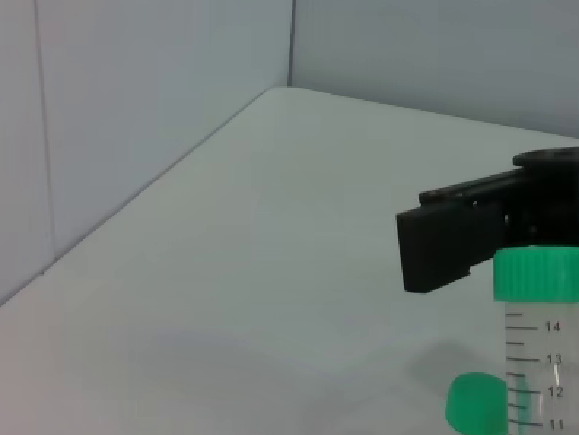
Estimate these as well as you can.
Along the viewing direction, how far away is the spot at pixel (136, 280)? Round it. Approximately 52 centimeters.
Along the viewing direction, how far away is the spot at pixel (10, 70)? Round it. Approximately 45 centimeters.
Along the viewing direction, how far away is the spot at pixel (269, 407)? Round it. Approximately 43 centimeters.
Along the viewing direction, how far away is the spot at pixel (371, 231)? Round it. Approximately 59 centimeters.
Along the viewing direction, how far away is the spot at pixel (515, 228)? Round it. Approximately 27 centimeters.
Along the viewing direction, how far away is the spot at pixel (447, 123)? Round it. Approximately 78 centimeters.
